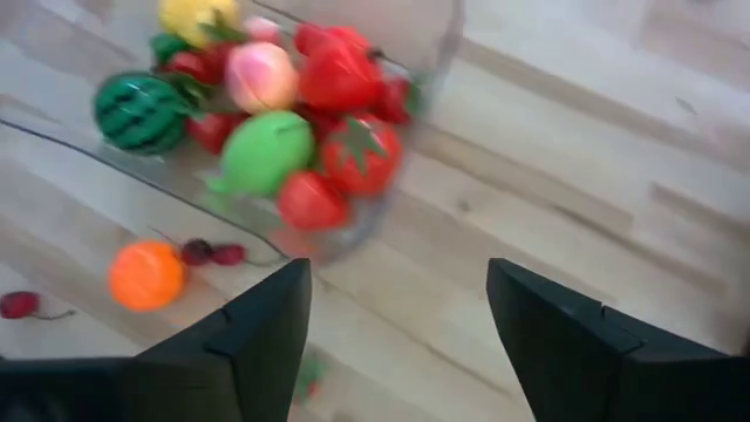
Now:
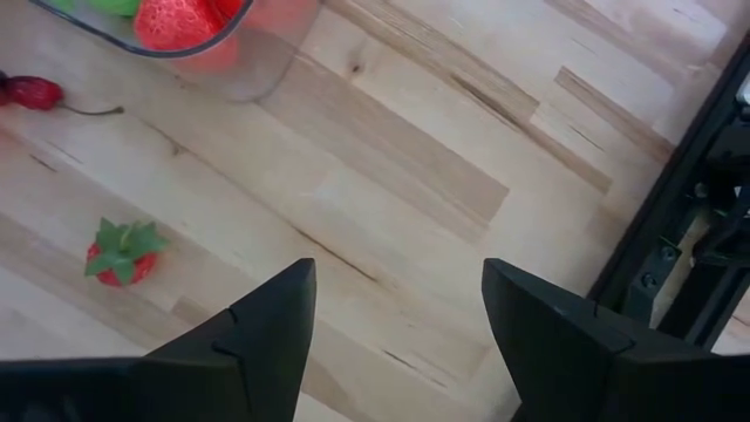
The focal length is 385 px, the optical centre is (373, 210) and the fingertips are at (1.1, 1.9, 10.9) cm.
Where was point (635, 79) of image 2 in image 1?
[725, 182]
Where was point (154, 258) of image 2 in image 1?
[318, 380]
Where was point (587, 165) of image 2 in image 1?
[695, 270]
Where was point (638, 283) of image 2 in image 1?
out of view
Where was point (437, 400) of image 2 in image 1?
out of view
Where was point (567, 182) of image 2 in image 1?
[675, 287]
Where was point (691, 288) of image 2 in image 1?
out of view
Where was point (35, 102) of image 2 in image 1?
[229, 262]
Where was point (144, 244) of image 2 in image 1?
[311, 370]
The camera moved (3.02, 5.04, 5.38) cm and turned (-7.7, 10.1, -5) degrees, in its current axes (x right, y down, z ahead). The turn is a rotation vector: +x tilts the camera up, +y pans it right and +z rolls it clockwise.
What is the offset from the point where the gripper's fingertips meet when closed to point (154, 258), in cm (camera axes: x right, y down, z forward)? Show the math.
Same point in image 1: (318, 380)
Lens distortion: small
Without the rotation = (318, 380) rotated by (7.7, -10.1, 5) degrees = (238, 319)
Shift in x = 238 - 154 = 84 px
Pixels from centre = 238 - 373 = -135 px
Depth = (focal length * move right - pixels from centre * move ahead) / shift = (385 * 3.02 - (-135) * 5.38) / 84 = (1162.7 - (-726.3)) / 84 = 1889 / 84 = 22.5 cm
Right of the camera ~ -13.0 cm
Down from the camera ~ 2.8 cm
Offset = (right, down, depth) - fingertips = (-13.0, 2.8, 22.5) - (1.1, 1.9, 10.9) = (-14.1, 0.9, 11.6) cm
Would the fingertips close on that exact spot? no
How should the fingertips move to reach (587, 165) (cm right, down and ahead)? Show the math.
Same point in image 1: (695, 270)
Lens distortion: small
Without the rotation = (695, 270) rotated by (7.7, -10.1, 5) degrees = (587, 235)
Shift in y = 235 - 165 = 70 px
Pixels from centre = 235 - 210 = 25 px
Depth = (focal length * move down - pixels from centre * move ahead) / shift = (385 * 5.04 - 25 * 5.38) / 70 = (1940.4 - 134.5) / 70 = 1805.9 / 70 = 25.8 cm
Right of the camera ~ 14.5 cm
Down from the camera ~ -3.0 cm
Offset = (right, down, depth) - fingertips = (14.5, -3.0, 25.8) - (1.1, 1.9, 10.9) = (13.4, -4.9, 14.9) cm
Would the fingertips close on that exact spot? no
